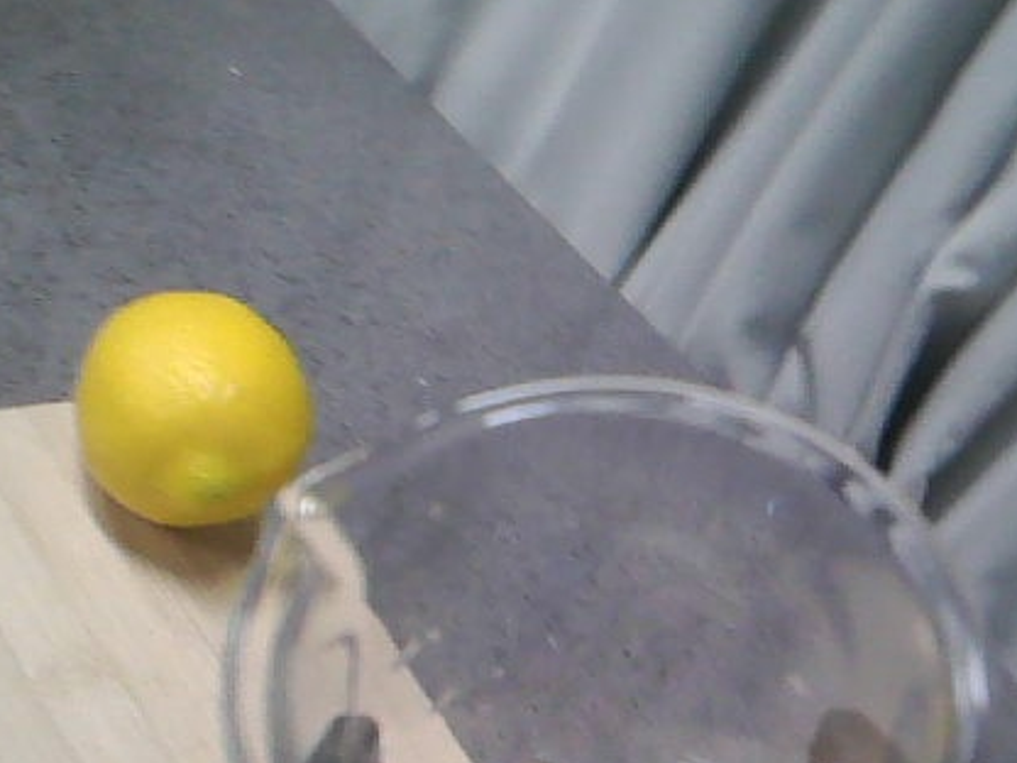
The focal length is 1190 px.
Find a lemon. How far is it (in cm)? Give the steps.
Position in the image: (194, 392)
Edge pixels: (195, 292), (195, 524)
Apparent size = 524 − 292 = 232 px
Physical size ≈ 7.0 cm
Distance from the camera = focal length × physical size ÷ apparent size = 1190 × 7.0 ÷ 232 = 35.9 cm
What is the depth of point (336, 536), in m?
0.10
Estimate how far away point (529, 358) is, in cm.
58.4
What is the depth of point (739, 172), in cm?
62.7
